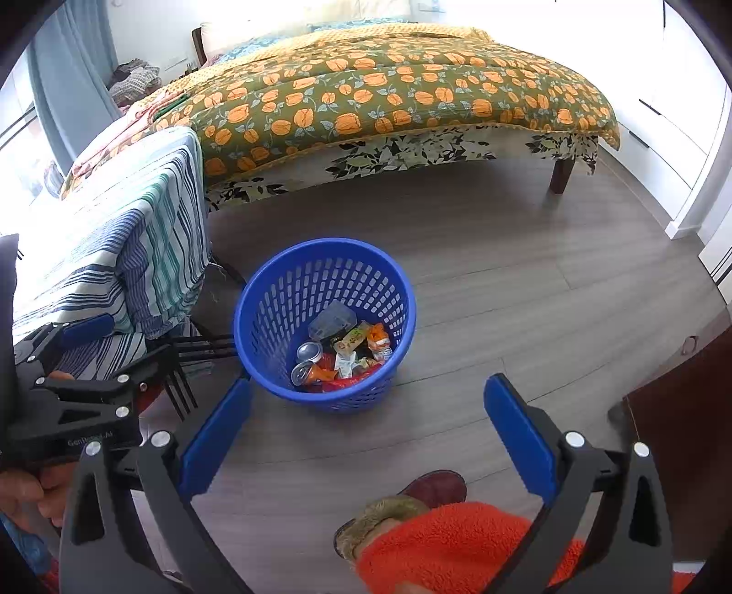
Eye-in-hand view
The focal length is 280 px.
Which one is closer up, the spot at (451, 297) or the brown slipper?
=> the brown slipper
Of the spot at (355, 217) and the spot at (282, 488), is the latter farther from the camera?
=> no
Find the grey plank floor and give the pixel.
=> (526, 283)
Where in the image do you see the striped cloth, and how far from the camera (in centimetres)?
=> (137, 256), 25.8 cm
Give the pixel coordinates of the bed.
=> (389, 92)
